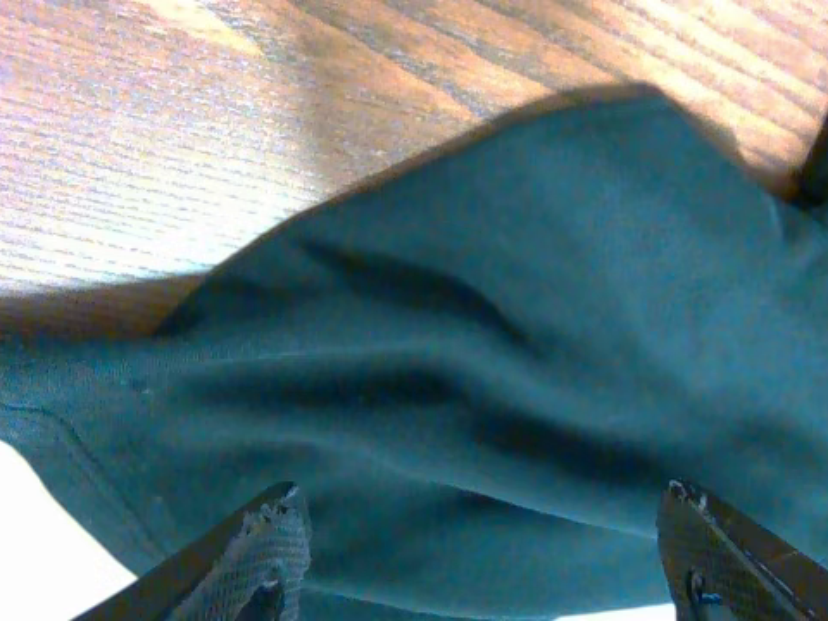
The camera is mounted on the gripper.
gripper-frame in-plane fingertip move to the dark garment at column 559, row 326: 3.2 cm to the right, then 4.0 cm down
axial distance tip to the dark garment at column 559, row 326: 14.3 cm
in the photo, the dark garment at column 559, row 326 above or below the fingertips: above
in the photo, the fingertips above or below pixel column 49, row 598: above
